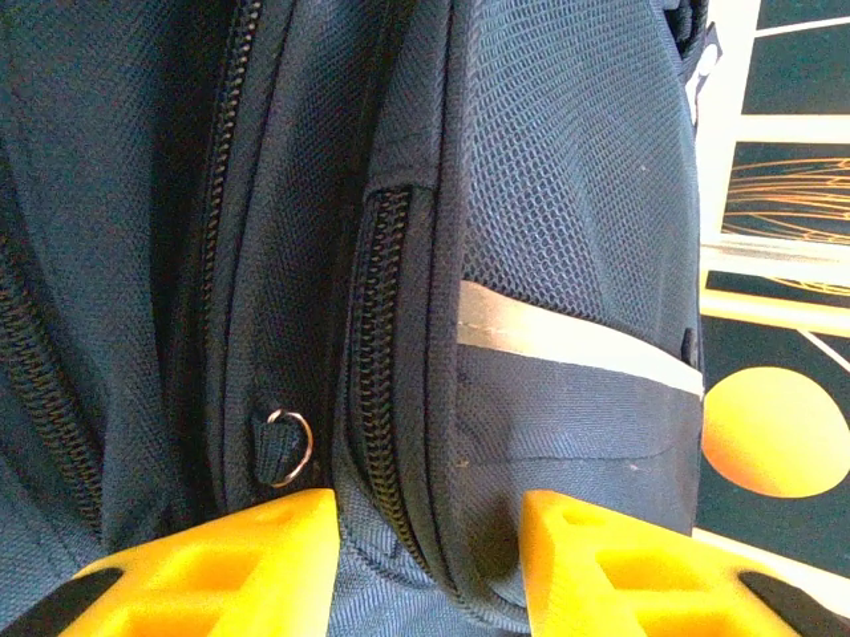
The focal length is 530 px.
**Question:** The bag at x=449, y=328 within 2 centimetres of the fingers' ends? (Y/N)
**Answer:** N

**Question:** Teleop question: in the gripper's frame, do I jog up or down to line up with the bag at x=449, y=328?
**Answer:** up

